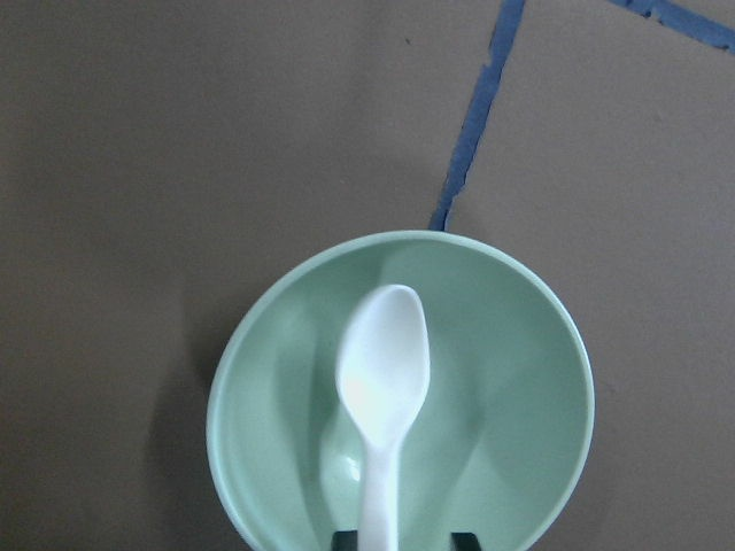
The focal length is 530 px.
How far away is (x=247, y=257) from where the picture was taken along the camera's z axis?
0.221 metres

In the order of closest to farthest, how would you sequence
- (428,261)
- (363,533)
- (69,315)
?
(363,533) < (428,261) < (69,315)

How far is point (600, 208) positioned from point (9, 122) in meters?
0.244

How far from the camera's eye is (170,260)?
0.217m

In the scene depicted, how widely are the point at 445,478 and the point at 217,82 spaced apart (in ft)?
0.617

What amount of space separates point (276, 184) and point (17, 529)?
7.25 inches

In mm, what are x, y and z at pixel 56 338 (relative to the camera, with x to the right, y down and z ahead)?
(-126, 24, 216)

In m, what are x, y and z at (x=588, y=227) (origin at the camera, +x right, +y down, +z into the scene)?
(0.099, -0.023, 0.240)

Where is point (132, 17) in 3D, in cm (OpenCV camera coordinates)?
(-8.9, -9.9, 20.2)

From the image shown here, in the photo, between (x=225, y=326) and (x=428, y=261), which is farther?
(x=225, y=326)

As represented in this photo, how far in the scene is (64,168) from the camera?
207 mm

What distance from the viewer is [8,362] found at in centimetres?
21.5

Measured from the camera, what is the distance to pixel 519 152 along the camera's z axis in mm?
230

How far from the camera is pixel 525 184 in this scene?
0.763ft

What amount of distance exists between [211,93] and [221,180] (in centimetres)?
3.4

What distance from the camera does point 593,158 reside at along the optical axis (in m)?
0.235

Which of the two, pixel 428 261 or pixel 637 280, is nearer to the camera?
pixel 428 261

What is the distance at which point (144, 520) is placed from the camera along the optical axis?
233mm

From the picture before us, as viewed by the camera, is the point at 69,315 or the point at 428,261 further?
the point at 69,315

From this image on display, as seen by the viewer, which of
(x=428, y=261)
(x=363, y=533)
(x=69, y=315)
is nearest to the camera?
(x=363, y=533)

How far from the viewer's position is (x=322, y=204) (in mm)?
222

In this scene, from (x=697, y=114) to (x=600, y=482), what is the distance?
0.179m

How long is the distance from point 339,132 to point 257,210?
0.046 m
